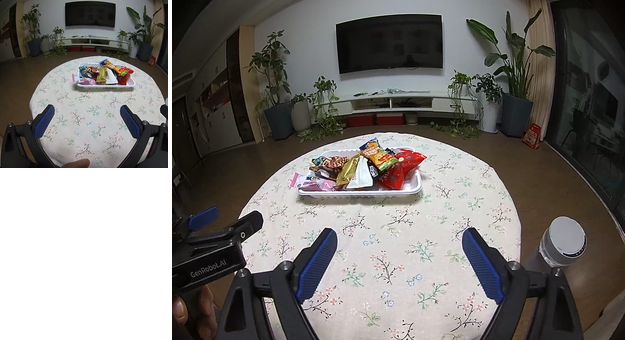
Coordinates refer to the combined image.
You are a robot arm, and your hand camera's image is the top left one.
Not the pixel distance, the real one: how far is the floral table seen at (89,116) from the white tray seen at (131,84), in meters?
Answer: About 0.254 m.
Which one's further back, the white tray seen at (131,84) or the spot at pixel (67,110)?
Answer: The white tray seen at (131,84).
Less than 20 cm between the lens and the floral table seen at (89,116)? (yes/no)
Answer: No.
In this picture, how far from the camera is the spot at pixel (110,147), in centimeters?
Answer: About 16.7 cm.
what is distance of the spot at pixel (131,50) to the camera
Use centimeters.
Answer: About 178.6 cm.
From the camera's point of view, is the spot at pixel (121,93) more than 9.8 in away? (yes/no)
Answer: Yes.
